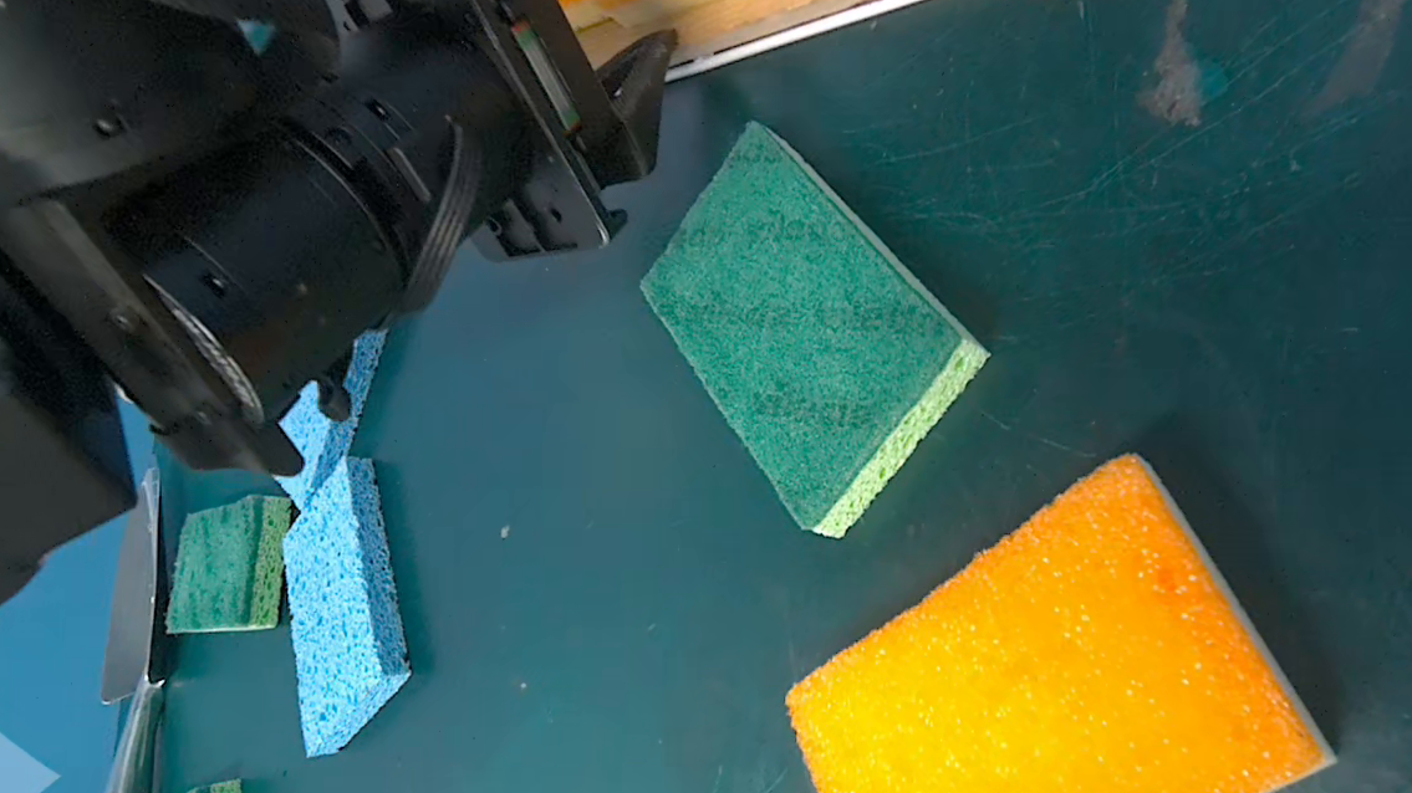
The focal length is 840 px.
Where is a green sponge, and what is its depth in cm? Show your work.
Location: (834, 362)
Endpoints: (717, 405), (883, 246)
Apparent size = √((883 − 717)² + (405 − 246)²) = 230 px
Real size ≈ 7.1 cm
Distance = focal length × real size / apparent size = 840 × 7.1 / 230 = 25.9 cm
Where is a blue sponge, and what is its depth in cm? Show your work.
Location: (336, 553)
Endpoints: (331, 470), (359, 729)
Apparent size = √((359 − 331)² + (729 − 470)²) = 261 px
Real size ≈ 12.8 cm
Distance = focal length × real size / apparent size = 840 × 12.8 / 261 = 41.2 cm
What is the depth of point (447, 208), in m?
0.22
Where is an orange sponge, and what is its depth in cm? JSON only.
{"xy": [1074, 709], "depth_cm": 19.1}
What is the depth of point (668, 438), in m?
0.31
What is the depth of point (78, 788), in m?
0.65
